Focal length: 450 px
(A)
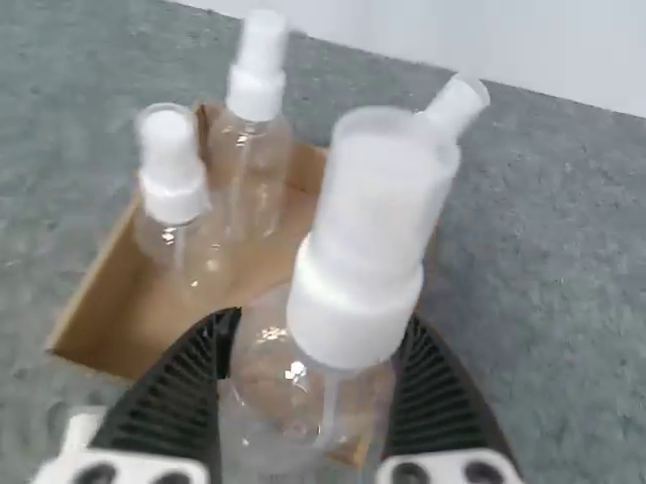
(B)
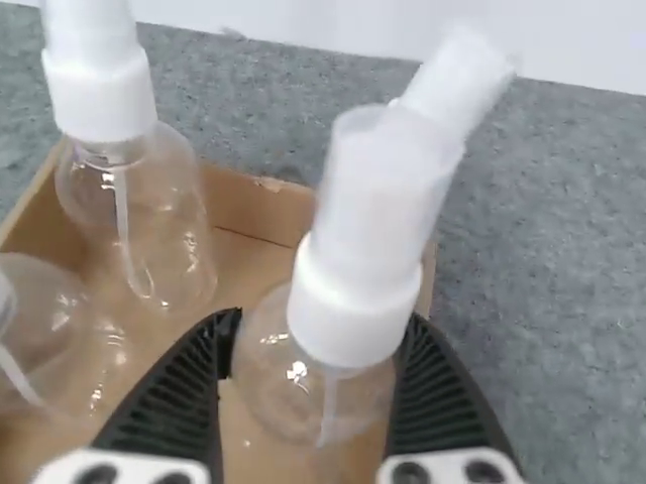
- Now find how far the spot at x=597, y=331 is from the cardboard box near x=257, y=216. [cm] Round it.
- Best guess: 23 cm.
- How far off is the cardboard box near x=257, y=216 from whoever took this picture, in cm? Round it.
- The depth is 29 cm.
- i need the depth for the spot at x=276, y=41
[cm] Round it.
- About 40 cm.
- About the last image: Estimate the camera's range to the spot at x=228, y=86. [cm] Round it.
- Depth: 38 cm.
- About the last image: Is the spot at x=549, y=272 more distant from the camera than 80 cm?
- No
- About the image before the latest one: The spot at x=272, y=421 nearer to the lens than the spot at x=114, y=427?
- No
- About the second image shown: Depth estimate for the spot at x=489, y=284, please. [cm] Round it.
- Around 30 cm.
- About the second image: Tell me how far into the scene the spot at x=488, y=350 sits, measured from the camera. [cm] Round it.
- About 27 cm from the camera.
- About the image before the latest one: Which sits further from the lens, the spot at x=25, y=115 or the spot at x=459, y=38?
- Farther: the spot at x=459, y=38
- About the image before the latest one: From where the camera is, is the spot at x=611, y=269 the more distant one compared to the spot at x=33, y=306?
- Yes
